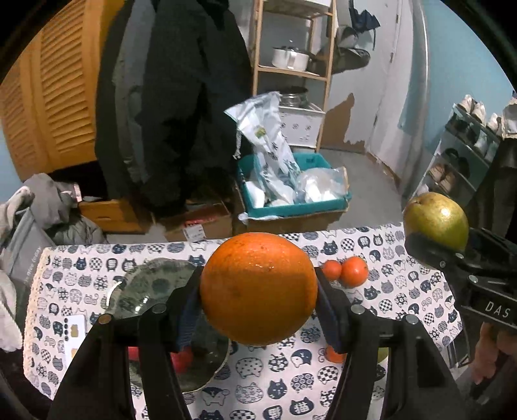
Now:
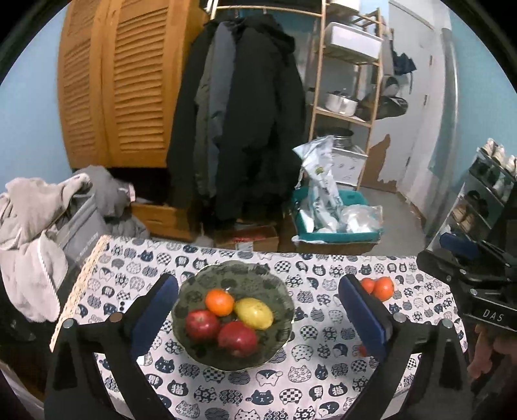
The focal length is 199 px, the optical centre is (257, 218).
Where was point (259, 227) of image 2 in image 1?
[210, 206]
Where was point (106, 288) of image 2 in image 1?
[52, 305]
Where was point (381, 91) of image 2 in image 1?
[337, 42]
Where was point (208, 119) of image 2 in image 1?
[125, 97]
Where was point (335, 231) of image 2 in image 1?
[292, 202]
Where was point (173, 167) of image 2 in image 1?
[102, 158]
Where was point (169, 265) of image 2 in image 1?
[101, 270]
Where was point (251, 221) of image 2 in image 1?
[203, 200]
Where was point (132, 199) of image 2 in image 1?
[79, 199]
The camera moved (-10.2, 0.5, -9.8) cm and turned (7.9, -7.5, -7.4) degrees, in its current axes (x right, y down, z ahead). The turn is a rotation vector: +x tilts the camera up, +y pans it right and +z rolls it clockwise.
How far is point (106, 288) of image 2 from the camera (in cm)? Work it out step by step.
Same point in image 1: (52, 305)
Lens distortion: too large to triangulate
Depth by eye ≈ 37.5 cm
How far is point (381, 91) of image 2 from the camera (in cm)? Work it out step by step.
Same point in image 1: (337, 42)
Lens distortion: too large to triangulate
Depth by eye ≈ 66.6 cm
